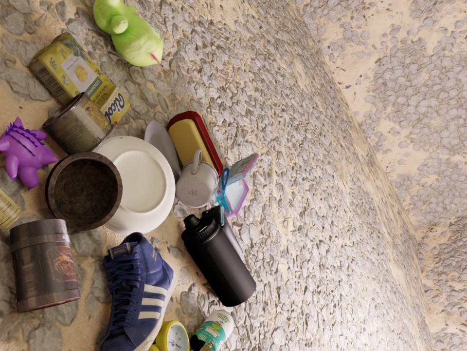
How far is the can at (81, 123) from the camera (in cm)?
73.2
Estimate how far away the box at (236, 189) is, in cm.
110.2
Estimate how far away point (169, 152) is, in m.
0.917
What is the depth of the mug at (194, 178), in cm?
95.1
